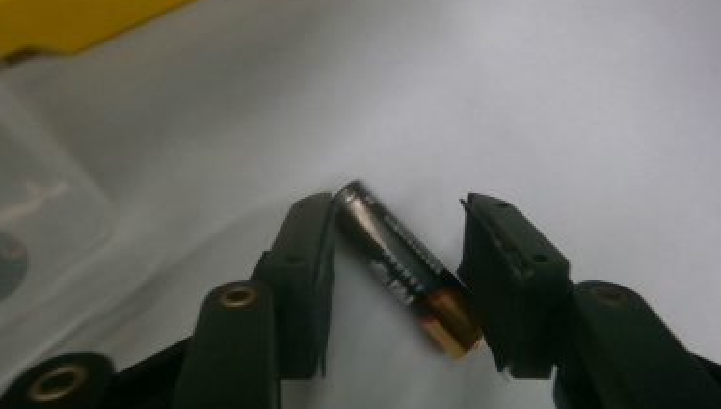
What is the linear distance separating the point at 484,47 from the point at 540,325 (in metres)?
0.121

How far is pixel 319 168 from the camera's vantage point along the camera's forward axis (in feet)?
0.406

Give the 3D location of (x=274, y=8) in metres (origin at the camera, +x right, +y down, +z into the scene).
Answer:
(-0.030, -0.069, 0.147)

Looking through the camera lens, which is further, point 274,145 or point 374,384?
point 274,145

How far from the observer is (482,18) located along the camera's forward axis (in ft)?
0.528

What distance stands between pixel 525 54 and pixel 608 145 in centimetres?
4.5

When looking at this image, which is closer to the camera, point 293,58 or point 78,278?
point 78,278

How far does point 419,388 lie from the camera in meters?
0.103

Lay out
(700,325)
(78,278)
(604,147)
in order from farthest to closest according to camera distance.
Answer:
(604,147), (700,325), (78,278)

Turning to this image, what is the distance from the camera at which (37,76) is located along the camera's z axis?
12.2 centimetres

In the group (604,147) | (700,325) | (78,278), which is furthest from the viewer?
(604,147)

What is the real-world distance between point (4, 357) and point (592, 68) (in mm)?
200

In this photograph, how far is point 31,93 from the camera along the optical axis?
120 mm

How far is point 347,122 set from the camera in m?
0.132

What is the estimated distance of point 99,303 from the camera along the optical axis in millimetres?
100

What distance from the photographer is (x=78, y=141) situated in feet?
0.380

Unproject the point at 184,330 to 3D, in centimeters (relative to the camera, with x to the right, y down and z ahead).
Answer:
(-4.3, 3.0, 10.0)

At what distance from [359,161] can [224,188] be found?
1.57 inches

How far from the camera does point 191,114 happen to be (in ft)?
0.410

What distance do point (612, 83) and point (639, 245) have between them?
65mm

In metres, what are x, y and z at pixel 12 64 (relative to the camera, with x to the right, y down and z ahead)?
(-0.103, -0.041, 0.122)

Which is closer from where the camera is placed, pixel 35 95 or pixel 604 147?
pixel 35 95

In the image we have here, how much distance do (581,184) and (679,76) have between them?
0.075 m
